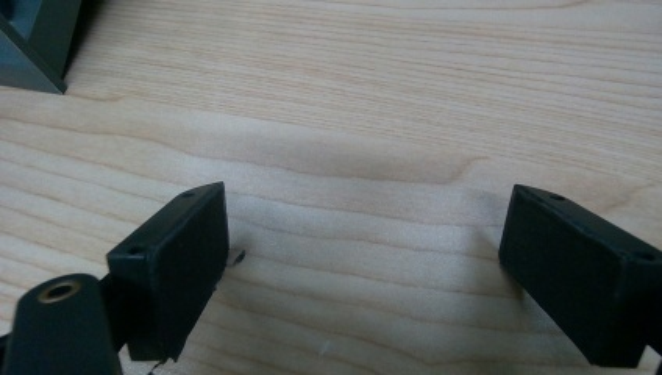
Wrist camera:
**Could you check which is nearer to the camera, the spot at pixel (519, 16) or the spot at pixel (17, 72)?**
the spot at pixel (17, 72)

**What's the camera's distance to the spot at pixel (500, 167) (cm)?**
11.5 cm

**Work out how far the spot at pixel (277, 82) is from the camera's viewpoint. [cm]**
13.3 cm

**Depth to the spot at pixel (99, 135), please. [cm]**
12.2 cm

